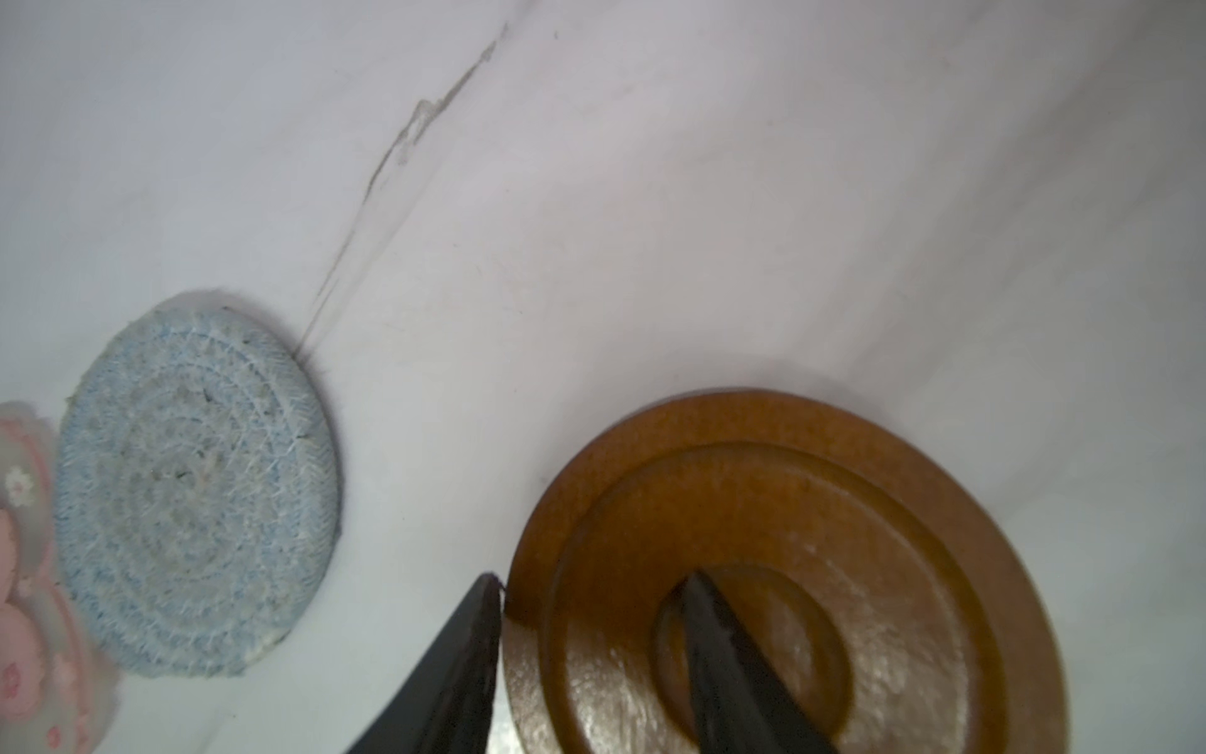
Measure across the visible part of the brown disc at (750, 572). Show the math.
Physical size ~ 9.9 cm
Endpoints: (510, 572), (1024, 572)
Size in pixels = 1024 - 510 = 514 px
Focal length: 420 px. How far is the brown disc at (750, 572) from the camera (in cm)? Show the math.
Depth = focal length * physical size / size in pixels = 420 * 9.9 / 514 = 8.1 cm
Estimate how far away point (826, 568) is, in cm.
8.5
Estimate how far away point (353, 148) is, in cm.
12.1
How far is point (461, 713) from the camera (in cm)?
7.0
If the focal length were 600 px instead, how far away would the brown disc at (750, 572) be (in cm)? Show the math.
Depth = focal length * physical size / size in pixels = 600 * 9.9 / 514 = 11.6 cm
